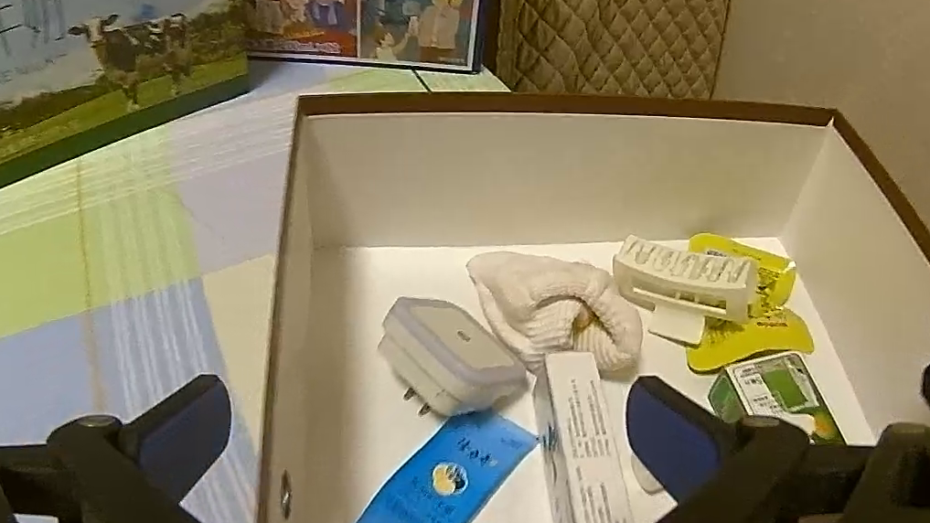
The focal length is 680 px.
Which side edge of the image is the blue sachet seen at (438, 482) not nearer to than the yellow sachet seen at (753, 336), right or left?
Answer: right
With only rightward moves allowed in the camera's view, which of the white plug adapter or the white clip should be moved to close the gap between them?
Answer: the white plug adapter
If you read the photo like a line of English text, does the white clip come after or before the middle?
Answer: after
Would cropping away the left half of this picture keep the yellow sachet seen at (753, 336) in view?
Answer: yes
